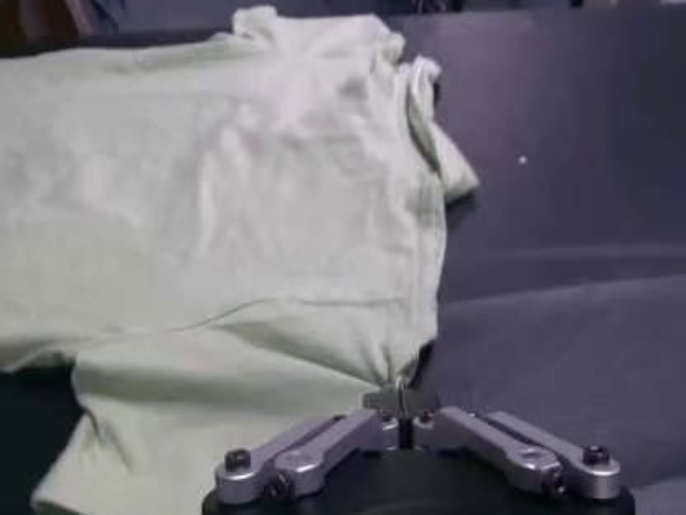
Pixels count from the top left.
Do you think the spot at column 296, row 284 or the spot at column 35, row 439 is closer to the camera?
the spot at column 35, row 439

The spot at column 302, row 12 — depth? A rough figure will do. Write numbers in words.
three thousand ninety-five millimetres

The spot at column 457, row 330 further away than the spot at column 543, row 207?
no

So how far is the spot at column 302, row 12 from the spot at column 573, row 392? A rough figure will do. Write numbers in words.
three thousand two hundred eight millimetres

Need depth of the spot at column 573, row 392 from the camera. A rough figure will do. Write numbers in words.
two hundred fifty millimetres

I want to know how far the spot at column 469, row 264 is from the camera. A rough figure will do. Write numbers in words.
three hundred twenty-one millimetres

